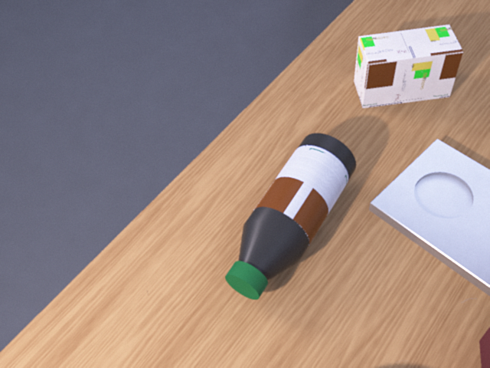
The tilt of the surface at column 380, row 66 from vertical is 1°.
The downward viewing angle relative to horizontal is 53°.
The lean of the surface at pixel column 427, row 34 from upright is 90°.
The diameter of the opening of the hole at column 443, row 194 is 4.8 cm.
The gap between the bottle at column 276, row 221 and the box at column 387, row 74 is 8.8 cm.
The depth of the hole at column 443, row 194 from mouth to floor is 0.4 cm.
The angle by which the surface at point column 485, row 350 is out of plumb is 0°.
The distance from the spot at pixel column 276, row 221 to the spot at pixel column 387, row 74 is 19.4 cm.
